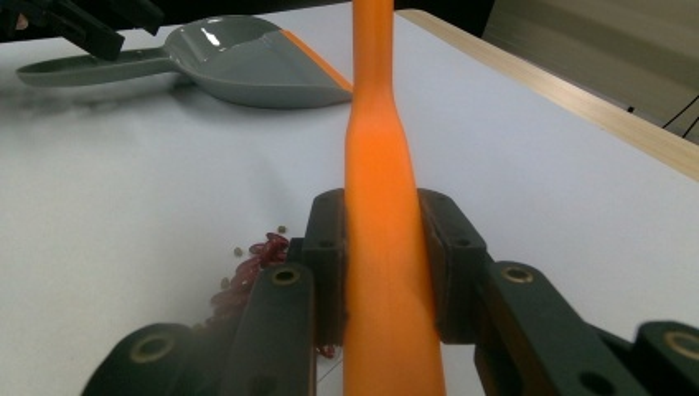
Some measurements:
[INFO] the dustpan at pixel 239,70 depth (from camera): 35.9 centimetres.
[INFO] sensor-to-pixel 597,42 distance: 120.3 centimetres.
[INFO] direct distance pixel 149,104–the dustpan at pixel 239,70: 9.3 centimetres.
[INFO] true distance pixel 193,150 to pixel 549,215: 25.6 centimetres.
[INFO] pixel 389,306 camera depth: 7.8 centimetres.
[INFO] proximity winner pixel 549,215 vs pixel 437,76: Pixel 549,215.
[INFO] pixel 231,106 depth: 31.4 centimetres.
